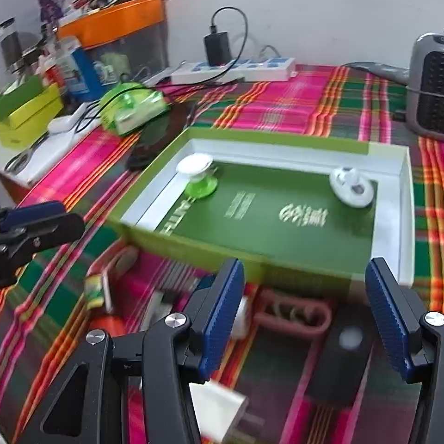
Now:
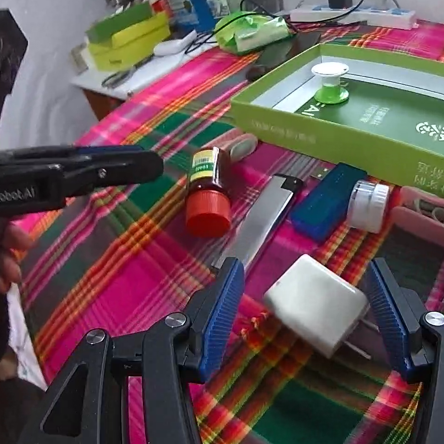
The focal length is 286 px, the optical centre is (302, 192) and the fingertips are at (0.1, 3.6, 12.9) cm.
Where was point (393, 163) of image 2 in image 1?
[253, 269]
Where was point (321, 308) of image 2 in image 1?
[207, 409]
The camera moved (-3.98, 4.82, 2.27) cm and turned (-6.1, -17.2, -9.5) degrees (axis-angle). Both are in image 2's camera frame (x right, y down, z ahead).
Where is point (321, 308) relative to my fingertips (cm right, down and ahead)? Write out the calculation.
Match in image 1: (207, 409)
Lens distortion: too large to triangulate
Depth by eye ≈ 11.4 cm
Right of the camera ≈ 0.8 cm
Down from the camera ≈ 4.9 cm
Offset = (right, down, depth) - fingertips = (0.8, 4.9, 11.4) - (0.1, 3.6, 12.9) = (0.7, 1.3, -1.5) cm
Would the fingertips close on that exact spot? yes
